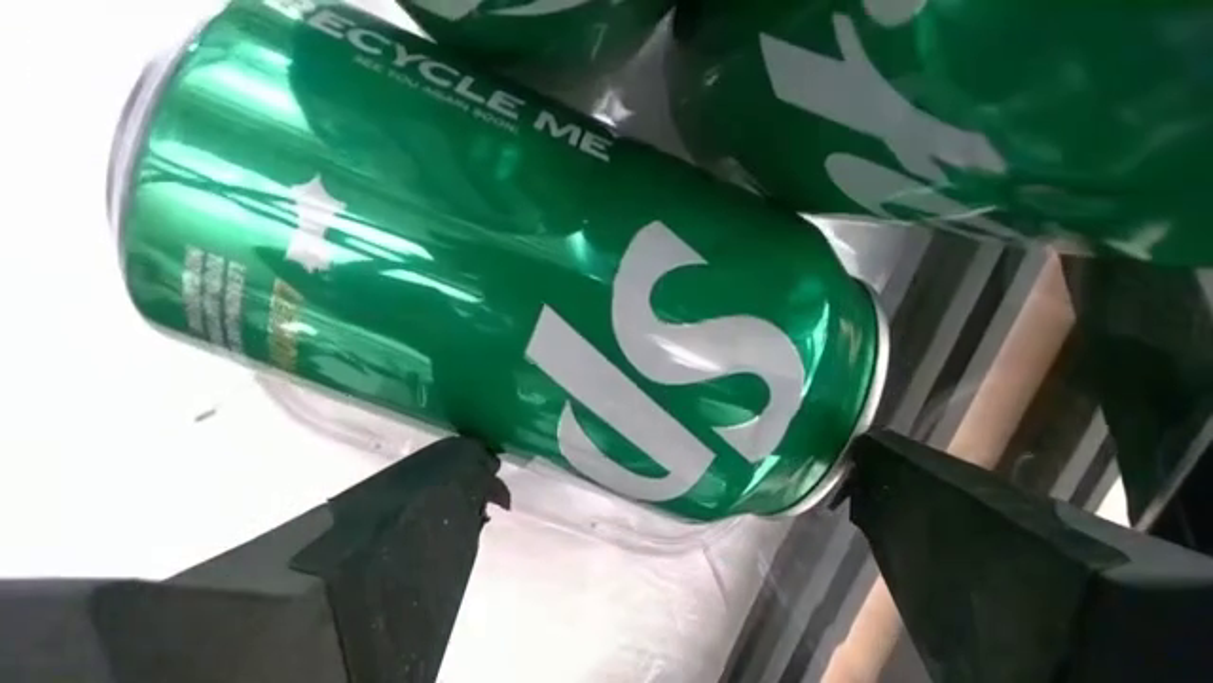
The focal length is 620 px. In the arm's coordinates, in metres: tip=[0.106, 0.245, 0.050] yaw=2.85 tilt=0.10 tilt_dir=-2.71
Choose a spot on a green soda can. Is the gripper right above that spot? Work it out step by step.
Green soda can: at (495, 285)
Where the gripper would land: (677, 448)
Gap right in the image ≈ -0.029 m
Gap up in the image ≈ 0.033 m
Image right, in the arm's axes = (cos(yaw), sin(yaw)) = (cos(2.85), sin(2.85)) = (-0.958, 0.287)
Image up, in the arm's axes = (-sin(yaw), cos(yaw)) = (-0.287, -0.958)
Move = gap right * image right + gap up * image up = -0.029 * (-0.958, 0.287) + 0.033 * (-0.287, -0.958) = (0.018, -0.040) m
New position = tip + move = (0.106, 0.245) + (0.018, -0.040) = (0.124, 0.205) m
Distance to move = sqrt(0.018^2 + (-0.040)^2) = 0.044 m
Lined up (within 0.02 m)? 0.044 >= 0.02, so no
